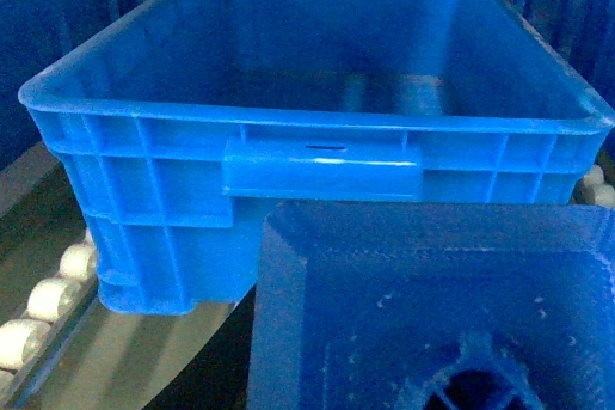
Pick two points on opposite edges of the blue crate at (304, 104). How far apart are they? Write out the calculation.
Actual size ≈ 33.2 cm
Endpoints: (69, 174), (534, 36)
Apparent size = √((534 - 69)² + (174 - 36)²) = 485 px
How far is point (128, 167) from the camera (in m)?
0.259
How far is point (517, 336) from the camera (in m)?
0.059
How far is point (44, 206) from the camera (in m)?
0.417
